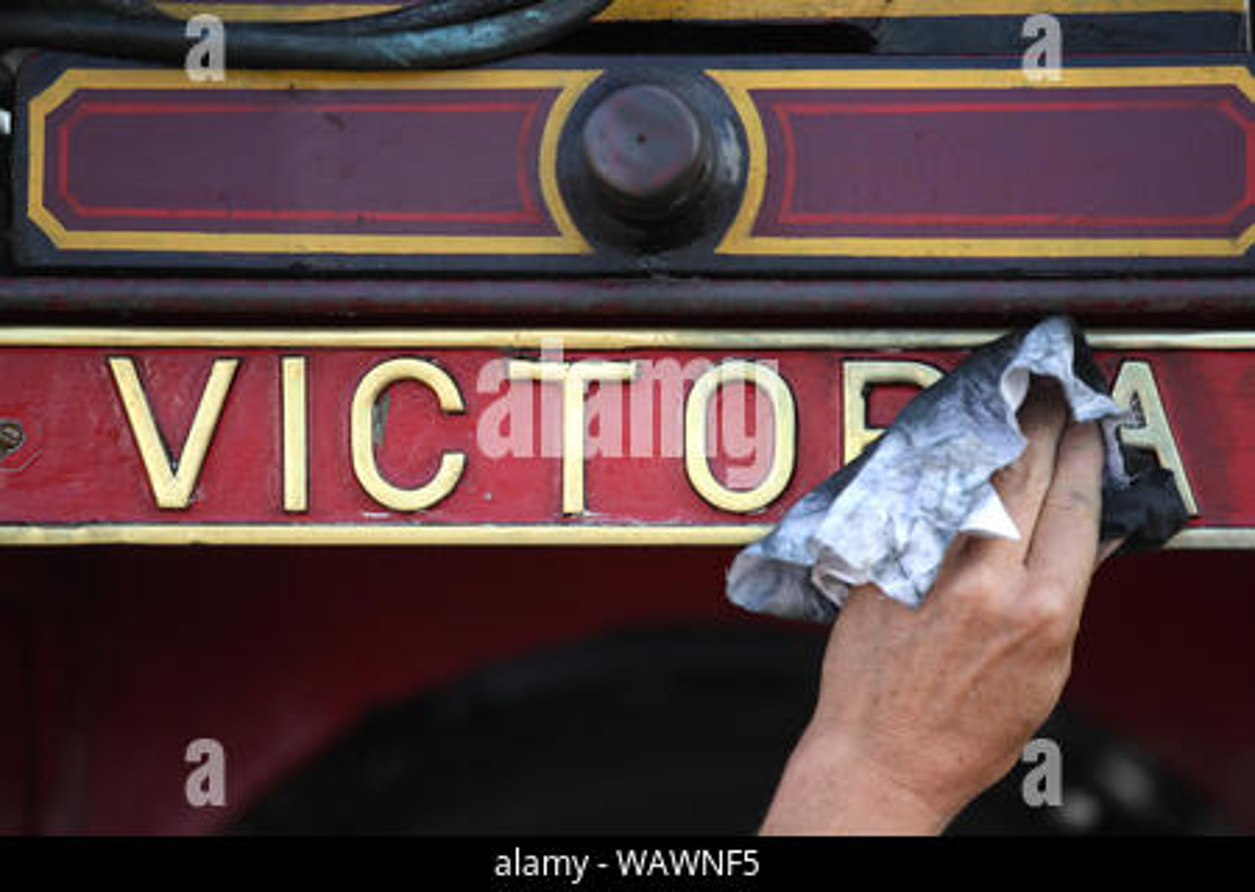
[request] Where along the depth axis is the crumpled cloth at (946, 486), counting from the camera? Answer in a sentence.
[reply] The photo places the crumpled cloth at (946, 486) at a depth of 857 mm.
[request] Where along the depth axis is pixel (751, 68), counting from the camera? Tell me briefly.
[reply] The photo places pixel (751, 68) at a depth of 968 mm.
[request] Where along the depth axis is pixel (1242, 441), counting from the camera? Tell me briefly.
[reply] The photo places pixel (1242, 441) at a depth of 925 mm.
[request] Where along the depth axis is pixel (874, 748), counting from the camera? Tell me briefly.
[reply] The photo places pixel (874, 748) at a depth of 859 mm.
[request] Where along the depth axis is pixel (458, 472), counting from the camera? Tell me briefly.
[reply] The photo places pixel (458, 472) at a depth of 941 mm.
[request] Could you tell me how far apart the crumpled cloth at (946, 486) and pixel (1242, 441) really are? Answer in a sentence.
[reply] A string stretched from the crumpled cloth at (946, 486) to pixel (1242, 441) would measure 150 mm.
